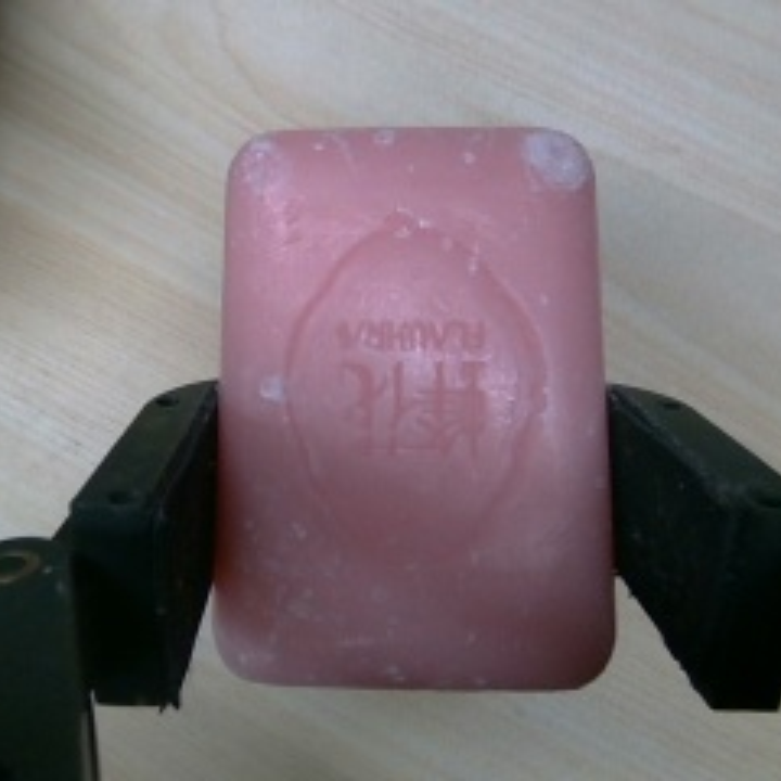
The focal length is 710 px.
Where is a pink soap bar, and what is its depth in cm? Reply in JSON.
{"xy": [411, 574], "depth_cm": 8.6}
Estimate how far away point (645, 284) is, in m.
0.16
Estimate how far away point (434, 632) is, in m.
0.09
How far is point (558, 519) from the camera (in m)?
0.09
